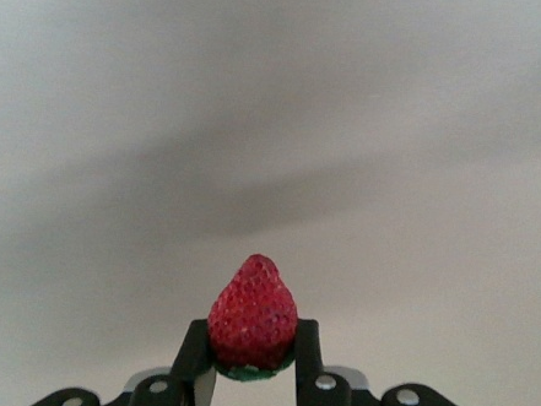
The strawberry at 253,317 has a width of 1.1 inches.
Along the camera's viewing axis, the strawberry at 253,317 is 5.6 inches out.
